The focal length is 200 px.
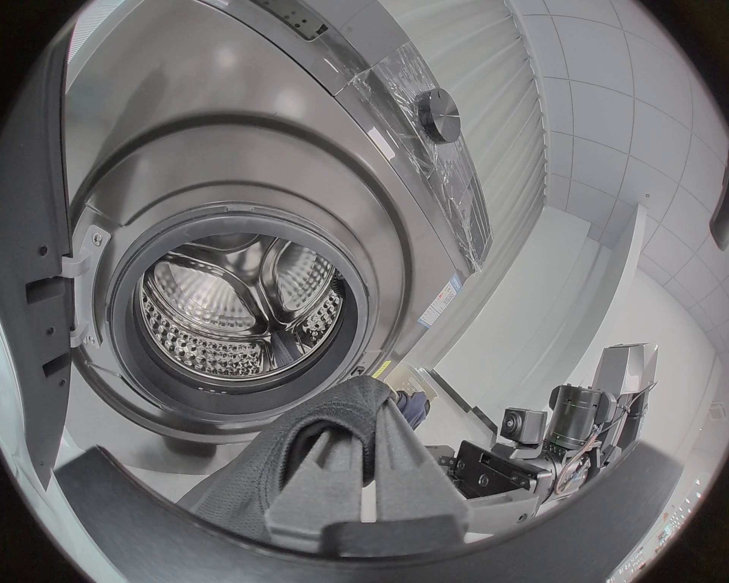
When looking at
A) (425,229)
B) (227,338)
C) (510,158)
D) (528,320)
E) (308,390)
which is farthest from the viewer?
(528,320)

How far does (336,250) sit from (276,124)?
12.3cm

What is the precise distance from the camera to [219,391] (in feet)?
0.873

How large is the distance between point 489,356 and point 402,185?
7.886ft

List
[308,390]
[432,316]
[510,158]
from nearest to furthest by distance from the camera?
[308,390] < [432,316] < [510,158]

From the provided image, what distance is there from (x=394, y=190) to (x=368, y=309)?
0.152 m

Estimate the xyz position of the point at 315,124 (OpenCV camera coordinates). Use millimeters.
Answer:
(-37, -128, 121)

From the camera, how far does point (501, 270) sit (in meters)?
1.875

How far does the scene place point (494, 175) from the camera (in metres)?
1.076

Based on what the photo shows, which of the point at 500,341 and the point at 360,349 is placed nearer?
the point at 360,349

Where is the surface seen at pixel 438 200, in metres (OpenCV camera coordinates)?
(0.089, -0.110, 0.216)

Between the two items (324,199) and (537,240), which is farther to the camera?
(537,240)

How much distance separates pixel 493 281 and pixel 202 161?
7.732 ft

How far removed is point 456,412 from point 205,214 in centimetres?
239.4

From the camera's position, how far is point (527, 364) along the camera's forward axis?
1.709 meters

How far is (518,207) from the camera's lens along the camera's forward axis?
1.443 meters

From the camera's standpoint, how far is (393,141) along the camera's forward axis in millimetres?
153

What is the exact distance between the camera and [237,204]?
0.419 feet

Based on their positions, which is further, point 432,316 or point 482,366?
point 482,366

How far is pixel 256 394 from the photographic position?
30.1cm

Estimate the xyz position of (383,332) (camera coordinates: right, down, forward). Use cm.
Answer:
(3.1, 6.7, 31.9)

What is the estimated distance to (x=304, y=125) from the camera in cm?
11.8

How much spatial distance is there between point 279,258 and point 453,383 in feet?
7.952
